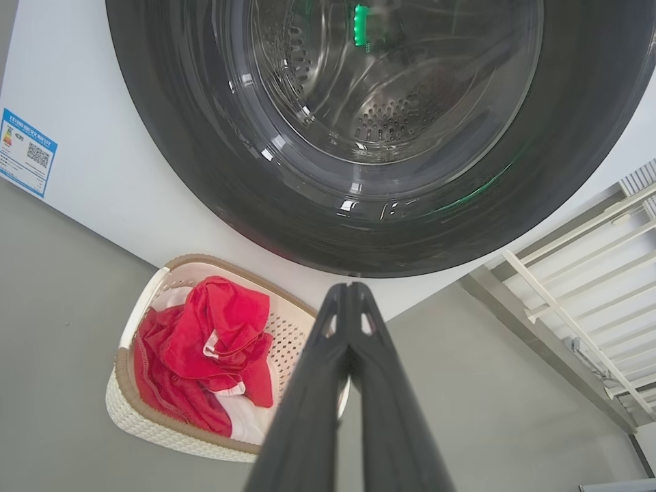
<question>Checking: how far is the spot at pixel (288, 264) from my camera right now?
[A] 1.06 m
[B] 0.51 m</question>
<answer>B</answer>
<question>Camera-to-spot at pixel (210, 248) range?
[A] 0.89 m
[B] 0.51 m</question>
<answer>B</answer>
<question>What distance is the spot at pixel (304, 195) from the camera at?
[A] 1.45 m
[B] 0.77 m
[C] 0.41 m</question>
<answer>C</answer>
<question>What's the distance from my viewpoint to the spot at pixel (600, 237)?
[A] 0.83 m
[B] 1.43 m
[C] 2.44 m</question>
<answer>B</answer>
